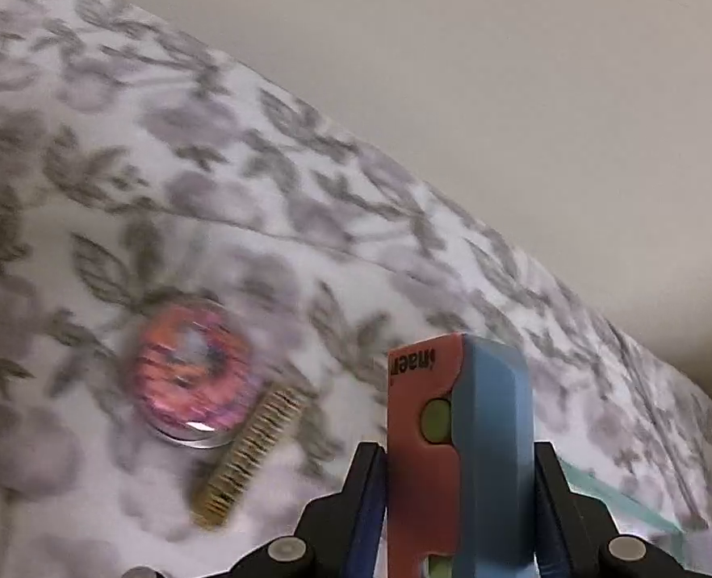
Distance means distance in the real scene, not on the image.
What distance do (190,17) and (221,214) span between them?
0.22 meters

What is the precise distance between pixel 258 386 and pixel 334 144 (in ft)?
0.73

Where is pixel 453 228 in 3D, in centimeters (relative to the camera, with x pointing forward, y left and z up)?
(41.1, -8.1, 5.2)

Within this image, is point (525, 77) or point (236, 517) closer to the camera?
point (236, 517)

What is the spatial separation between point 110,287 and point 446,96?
0.948 ft

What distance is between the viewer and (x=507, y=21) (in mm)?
327

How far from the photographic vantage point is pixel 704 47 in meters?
0.28

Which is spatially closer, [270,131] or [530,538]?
[530,538]

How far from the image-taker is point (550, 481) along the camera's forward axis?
0.09m

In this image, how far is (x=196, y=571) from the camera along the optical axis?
0.20 meters

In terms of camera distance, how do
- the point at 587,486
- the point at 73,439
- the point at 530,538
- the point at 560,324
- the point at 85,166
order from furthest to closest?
the point at 560,324, the point at 587,486, the point at 85,166, the point at 73,439, the point at 530,538

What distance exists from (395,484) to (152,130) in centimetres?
29.8

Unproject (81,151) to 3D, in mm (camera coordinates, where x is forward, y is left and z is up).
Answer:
(280, 182, 90)

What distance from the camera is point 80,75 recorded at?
30.6 cm

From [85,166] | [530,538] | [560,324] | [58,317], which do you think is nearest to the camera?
[530,538]

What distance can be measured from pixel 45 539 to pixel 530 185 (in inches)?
17.20

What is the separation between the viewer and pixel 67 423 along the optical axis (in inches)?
8.17

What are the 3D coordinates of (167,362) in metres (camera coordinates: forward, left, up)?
(0.223, 0.091, -0.033)

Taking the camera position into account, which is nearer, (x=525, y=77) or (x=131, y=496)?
(x=131, y=496)

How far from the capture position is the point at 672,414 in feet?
1.49

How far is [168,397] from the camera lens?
8.52 inches

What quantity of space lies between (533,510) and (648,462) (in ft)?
1.30

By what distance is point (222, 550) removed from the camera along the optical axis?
21.2 cm
